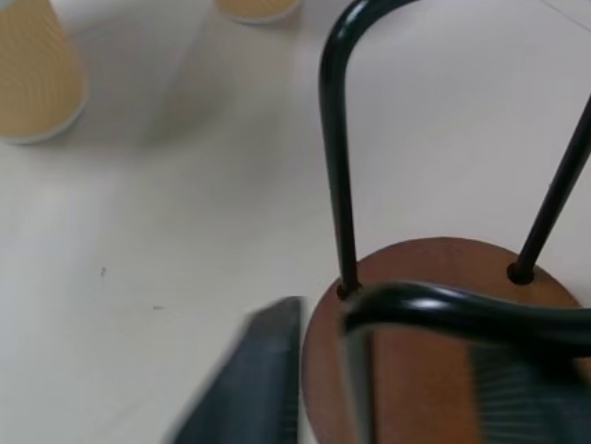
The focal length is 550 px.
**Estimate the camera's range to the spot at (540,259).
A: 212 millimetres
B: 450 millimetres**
A

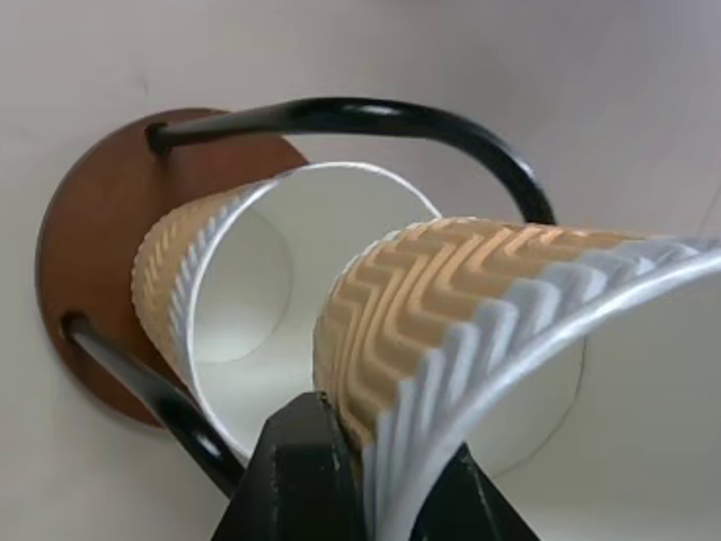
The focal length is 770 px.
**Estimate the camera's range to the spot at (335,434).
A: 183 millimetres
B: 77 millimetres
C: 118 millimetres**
B

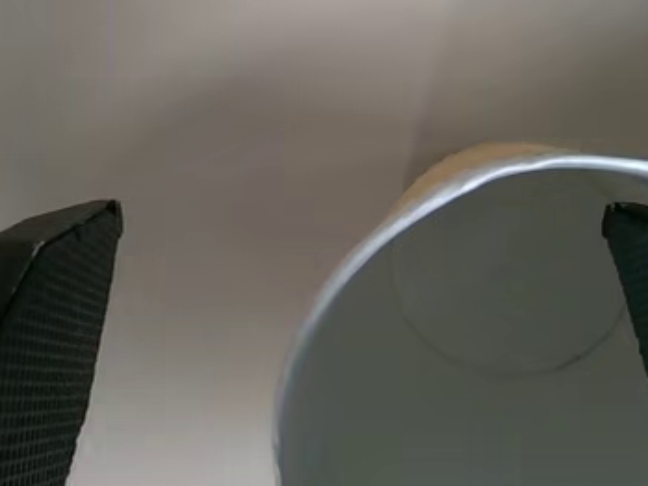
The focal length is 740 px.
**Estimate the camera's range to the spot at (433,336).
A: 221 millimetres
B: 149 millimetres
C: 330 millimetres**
B

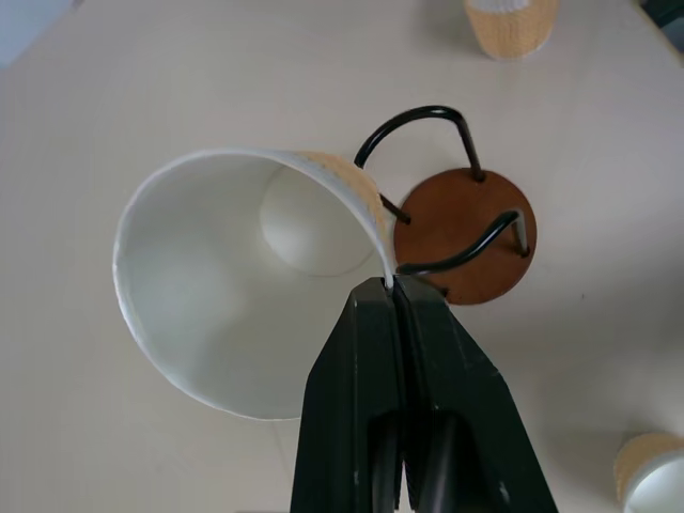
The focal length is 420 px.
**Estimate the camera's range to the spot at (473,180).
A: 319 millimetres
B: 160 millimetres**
A

